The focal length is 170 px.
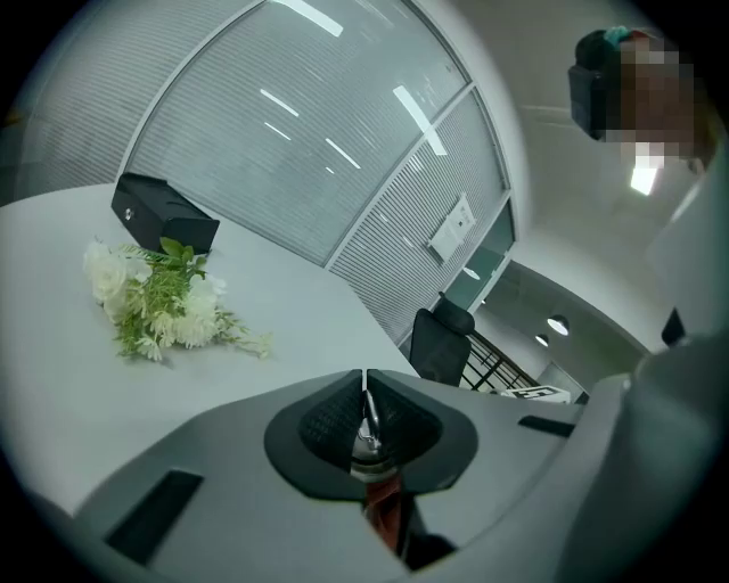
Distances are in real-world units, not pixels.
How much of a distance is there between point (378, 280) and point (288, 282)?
71.7 cm

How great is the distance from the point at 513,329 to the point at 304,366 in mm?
4201

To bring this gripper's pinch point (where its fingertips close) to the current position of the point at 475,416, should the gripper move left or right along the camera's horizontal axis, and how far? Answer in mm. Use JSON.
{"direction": "right", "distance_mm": 33}

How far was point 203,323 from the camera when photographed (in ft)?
0.491

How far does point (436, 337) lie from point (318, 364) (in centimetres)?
73.5

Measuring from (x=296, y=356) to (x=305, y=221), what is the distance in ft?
2.197

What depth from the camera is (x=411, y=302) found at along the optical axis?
138.5 centimetres

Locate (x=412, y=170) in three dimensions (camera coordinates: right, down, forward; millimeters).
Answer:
(279, -658, 831)

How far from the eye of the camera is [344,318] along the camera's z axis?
0.503m

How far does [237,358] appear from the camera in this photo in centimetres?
18.5

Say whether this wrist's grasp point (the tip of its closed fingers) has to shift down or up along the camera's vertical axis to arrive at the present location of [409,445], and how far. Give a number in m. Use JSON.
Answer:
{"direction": "down", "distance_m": 0.022}

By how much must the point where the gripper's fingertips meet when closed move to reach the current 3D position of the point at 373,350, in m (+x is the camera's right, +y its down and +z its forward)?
(0.019, 0.111, 0.328)

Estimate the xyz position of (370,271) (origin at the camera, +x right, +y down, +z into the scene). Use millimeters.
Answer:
(49, -101, 1052)

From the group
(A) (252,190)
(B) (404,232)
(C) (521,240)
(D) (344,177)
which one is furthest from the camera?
(C) (521,240)

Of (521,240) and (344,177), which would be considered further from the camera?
(521,240)

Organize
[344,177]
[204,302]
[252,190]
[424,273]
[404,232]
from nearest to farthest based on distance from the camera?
[204,302] → [252,190] → [344,177] → [404,232] → [424,273]

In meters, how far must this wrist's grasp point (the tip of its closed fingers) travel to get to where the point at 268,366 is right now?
0.178

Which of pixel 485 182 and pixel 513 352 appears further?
pixel 513 352

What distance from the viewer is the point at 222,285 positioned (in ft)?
0.635

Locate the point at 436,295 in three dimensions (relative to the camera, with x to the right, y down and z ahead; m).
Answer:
(0.677, 0.070, 1.501)

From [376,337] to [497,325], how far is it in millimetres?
3903

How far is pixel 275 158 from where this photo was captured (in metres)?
0.559

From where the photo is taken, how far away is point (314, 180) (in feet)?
2.218

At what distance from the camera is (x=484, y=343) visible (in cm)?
197.6

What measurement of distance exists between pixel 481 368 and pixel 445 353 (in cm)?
197.0

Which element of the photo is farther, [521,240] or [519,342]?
[519,342]

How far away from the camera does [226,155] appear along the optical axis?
46.2 cm
